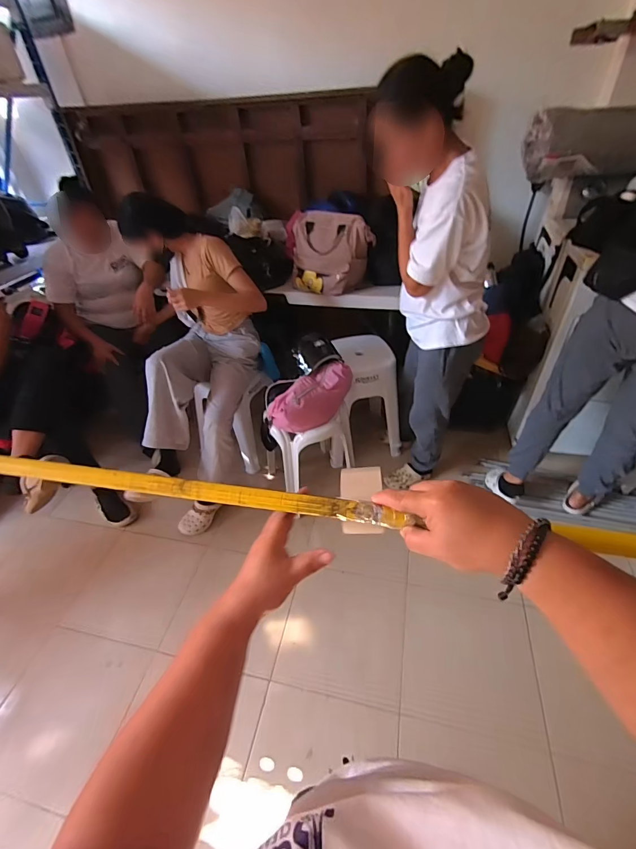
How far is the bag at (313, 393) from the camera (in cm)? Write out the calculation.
Edges: (278, 429), (349, 367)
Real size ≈ 35.2 cm
Size in pixels = sqrt((349 - 278)^2 + (429 - 367)^2) = 94 px
Focal length ≈ 380 px
Depth = focal length * real size / size in pixels = 380 * 35.2 / 94 = 142.3 cm
